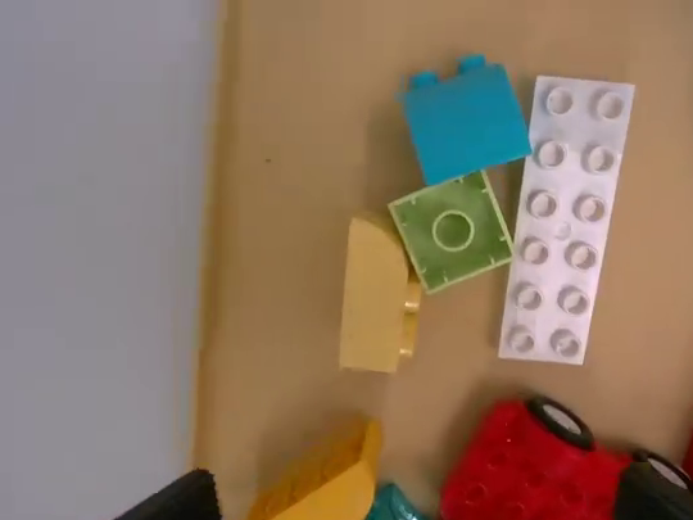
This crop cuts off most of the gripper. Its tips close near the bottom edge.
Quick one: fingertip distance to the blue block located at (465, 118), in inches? 4
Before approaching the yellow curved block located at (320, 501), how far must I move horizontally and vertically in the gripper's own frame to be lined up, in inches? 1 to the left; 3 down
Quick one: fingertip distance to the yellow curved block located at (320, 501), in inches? 4
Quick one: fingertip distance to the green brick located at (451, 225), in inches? 4
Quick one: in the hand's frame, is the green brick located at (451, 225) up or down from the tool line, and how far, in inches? 1 up
